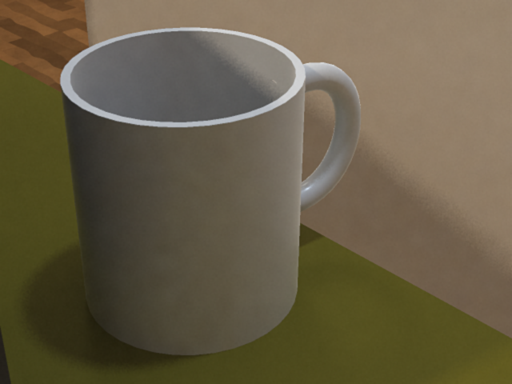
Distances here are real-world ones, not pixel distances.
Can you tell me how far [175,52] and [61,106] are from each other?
15.3 centimetres

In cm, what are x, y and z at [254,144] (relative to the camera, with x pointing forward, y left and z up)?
(25.6, 0.0, 1.4)

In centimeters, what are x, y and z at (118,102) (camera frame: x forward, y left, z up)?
(31.1, 4.9, 3.2)

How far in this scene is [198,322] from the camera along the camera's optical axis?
0.282 meters

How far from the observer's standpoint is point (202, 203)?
0.259 m

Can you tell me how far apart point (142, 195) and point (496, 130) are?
34.3 cm

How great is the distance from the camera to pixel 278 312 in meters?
0.300

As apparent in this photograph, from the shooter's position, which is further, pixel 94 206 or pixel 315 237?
pixel 315 237

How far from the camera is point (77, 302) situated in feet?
1.024

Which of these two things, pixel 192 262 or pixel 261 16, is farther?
pixel 261 16

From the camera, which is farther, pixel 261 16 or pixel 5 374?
pixel 261 16

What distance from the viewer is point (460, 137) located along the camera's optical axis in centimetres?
56.8

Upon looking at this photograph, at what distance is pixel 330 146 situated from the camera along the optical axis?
335 mm

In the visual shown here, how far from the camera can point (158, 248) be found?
267 millimetres

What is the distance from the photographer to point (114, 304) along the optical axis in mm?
288

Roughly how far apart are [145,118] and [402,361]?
4.94 inches

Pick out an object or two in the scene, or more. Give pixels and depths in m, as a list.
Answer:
- mug [195,188]: 0.256 m

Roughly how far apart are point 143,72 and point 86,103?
0.057 meters
